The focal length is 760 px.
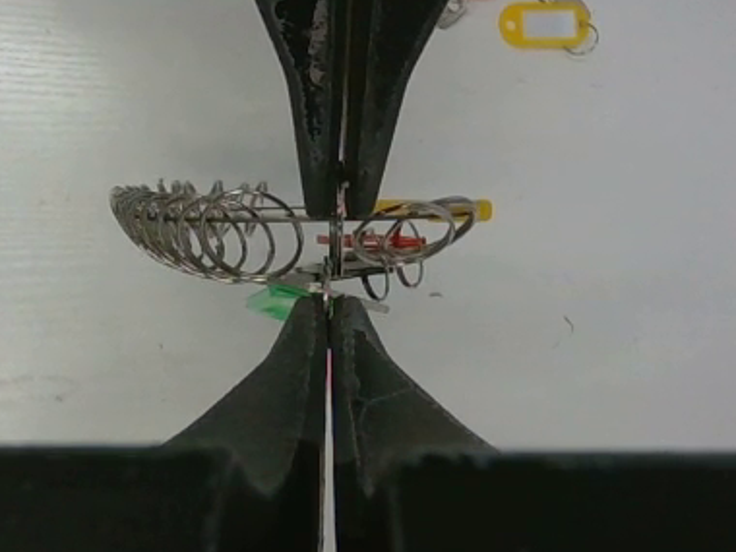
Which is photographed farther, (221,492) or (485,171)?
(485,171)

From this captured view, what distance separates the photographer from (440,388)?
0.362 metres

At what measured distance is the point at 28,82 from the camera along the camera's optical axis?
29.8 centimetres

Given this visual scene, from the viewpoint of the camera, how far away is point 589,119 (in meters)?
0.385

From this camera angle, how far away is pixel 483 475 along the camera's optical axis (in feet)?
0.115

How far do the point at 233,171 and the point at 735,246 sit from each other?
0.276 meters

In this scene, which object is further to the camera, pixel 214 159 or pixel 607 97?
pixel 607 97

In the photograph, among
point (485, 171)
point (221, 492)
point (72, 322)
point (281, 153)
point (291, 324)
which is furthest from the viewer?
point (485, 171)

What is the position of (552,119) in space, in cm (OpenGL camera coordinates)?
(9.3, 7.9, -37.8)

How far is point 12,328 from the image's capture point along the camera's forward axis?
0.984 feet

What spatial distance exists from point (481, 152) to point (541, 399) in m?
0.125

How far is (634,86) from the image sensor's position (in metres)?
0.393

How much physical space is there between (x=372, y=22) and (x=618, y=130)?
31.4 centimetres

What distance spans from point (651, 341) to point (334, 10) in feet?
1.118

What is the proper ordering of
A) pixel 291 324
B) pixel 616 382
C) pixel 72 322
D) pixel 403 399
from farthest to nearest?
pixel 616 382 > pixel 72 322 > pixel 291 324 > pixel 403 399

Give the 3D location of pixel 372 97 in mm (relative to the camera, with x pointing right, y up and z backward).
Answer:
(1, 29, -120)

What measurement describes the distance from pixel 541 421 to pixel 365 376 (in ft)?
0.976

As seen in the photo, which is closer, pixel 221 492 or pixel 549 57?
pixel 221 492

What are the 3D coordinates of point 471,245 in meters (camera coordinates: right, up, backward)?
(0.050, 0.015, -0.366)

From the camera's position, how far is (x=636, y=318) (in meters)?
0.397

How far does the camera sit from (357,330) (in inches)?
4.85

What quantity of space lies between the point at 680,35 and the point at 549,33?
0.082 metres

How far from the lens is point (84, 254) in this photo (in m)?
0.308
